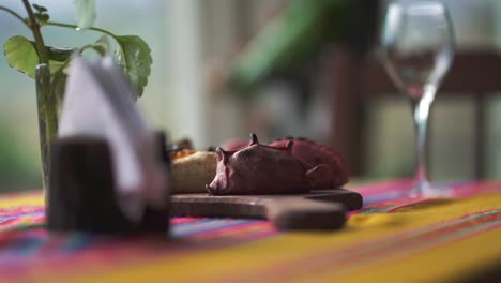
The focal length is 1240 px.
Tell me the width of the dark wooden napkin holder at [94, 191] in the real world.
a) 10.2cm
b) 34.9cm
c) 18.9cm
a) 10.2cm
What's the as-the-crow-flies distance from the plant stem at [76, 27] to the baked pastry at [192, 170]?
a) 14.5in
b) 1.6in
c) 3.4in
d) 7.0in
d) 7.0in
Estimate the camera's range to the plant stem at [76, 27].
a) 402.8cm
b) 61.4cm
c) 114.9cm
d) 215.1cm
c) 114.9cm
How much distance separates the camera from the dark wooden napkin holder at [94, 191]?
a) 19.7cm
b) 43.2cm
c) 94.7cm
c) 94.7cm
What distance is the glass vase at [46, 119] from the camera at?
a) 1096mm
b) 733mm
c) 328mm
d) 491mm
a) 1096mm
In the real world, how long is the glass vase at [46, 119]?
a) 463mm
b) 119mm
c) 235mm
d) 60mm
b) 119mm
